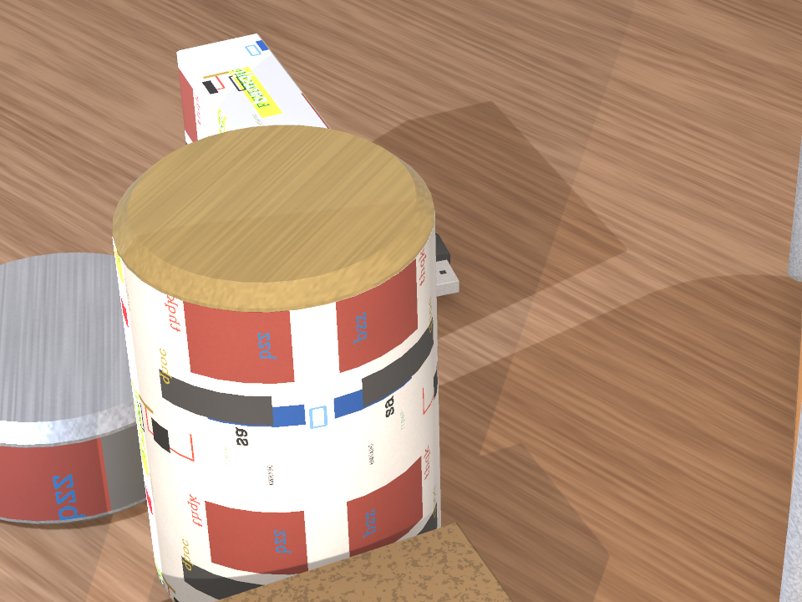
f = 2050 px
Query: How far does the can at column 280, row 354 lie from the point of view of this shot (mm)?
Result: About 448 mm
Query: How far is the spot at column 11, row 359 from the can at column 280, row 354 (mm)?
Result: About 125 mm
Query: Is the spot at column 337, row 288 further away from the camera than the spot at column 795, row 557?
Result: Yes
Query: need distance the spot at column 347, row 317 to the spot at column 280, row 334
Give it in mm.
Result: About 15 mm
Query: Does the spot at column 347, row 317 appear closer to the camera than the spot at column 694, row 599 in this picture?
Result: Yes
Query: Give the depth of the spot at column 11, row 359 relative to the camera. Give it in mm.
Result: About 546 mm
